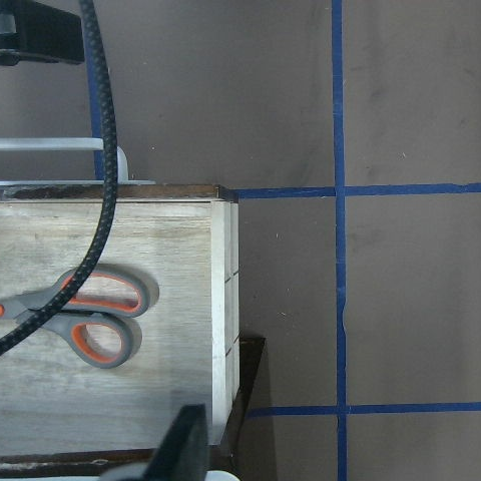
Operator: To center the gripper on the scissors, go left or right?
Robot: left
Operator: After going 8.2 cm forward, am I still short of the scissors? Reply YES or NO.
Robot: YES
